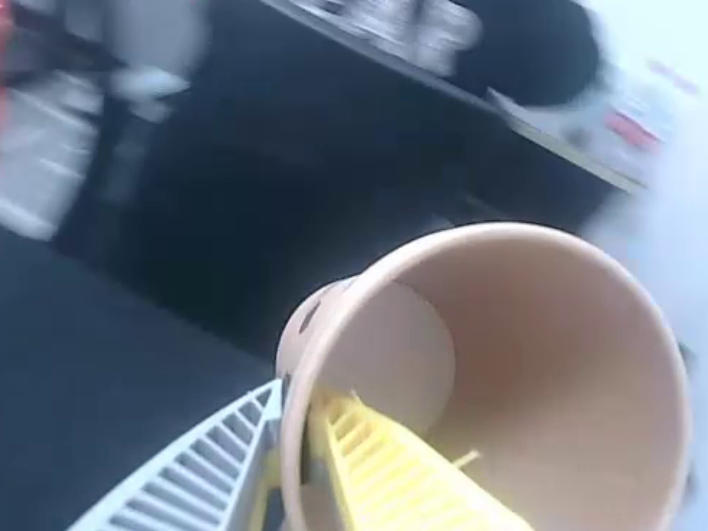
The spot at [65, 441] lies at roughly 42 cm from the camera.
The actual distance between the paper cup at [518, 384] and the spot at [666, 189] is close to 96 cm.
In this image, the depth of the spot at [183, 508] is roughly 9 cm.
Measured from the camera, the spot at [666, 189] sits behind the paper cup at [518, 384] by 84 cm.
